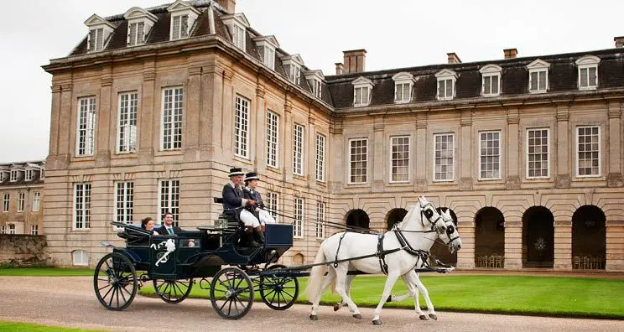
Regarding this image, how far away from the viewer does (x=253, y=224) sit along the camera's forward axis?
1145cm

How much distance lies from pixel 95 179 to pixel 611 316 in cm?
2066

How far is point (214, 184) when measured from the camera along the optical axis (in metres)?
24.7

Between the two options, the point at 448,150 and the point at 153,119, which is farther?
the point at 448,150

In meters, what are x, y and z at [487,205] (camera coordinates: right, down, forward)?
(8.91, 2.02, 34.44)

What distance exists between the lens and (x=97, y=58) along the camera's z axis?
27.3 metres

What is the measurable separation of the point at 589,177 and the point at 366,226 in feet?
41.0

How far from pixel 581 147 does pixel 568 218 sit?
11.4 feet

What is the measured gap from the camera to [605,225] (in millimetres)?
32844

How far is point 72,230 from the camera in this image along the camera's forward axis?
27.4 meters

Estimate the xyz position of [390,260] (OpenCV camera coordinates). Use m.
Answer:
(1.28, 1.54, 11.06)

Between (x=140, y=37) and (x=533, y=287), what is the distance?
687 inches

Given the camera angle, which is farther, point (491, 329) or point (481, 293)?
point (481, 293)

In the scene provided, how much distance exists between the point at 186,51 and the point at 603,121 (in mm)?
20118

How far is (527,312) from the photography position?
12.6m

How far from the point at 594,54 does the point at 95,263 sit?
84.6ft

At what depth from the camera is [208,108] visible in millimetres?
25094

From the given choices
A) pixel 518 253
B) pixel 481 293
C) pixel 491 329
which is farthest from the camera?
pixel 518 253

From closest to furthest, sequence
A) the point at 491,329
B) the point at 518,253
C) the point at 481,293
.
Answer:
the point at 491,329, the point at 481,293, the point at 518,253

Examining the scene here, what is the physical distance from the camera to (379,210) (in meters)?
36.4

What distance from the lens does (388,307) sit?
13.5 metres

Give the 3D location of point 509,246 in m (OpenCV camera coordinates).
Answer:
(9.82, 3.98, 33.78)

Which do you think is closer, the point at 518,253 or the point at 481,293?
the point at 481,293
